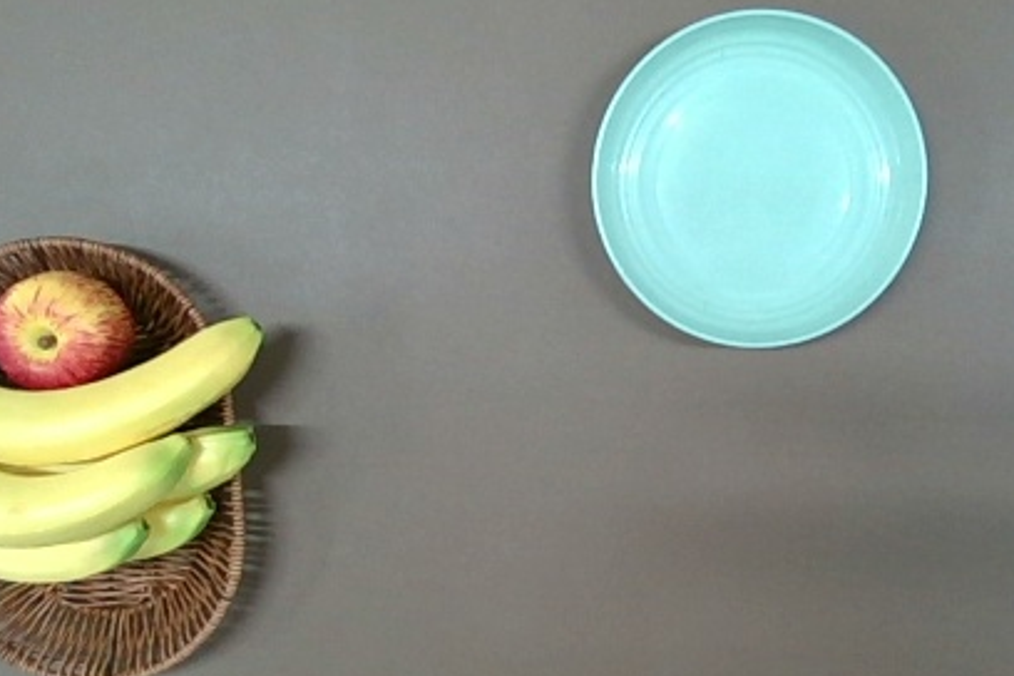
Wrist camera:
the brown wicker basket depth - 615 millimeters
the pale mint-green plate width across - 200 millimeters
range to the pale mint-green plate - 592 millimeters
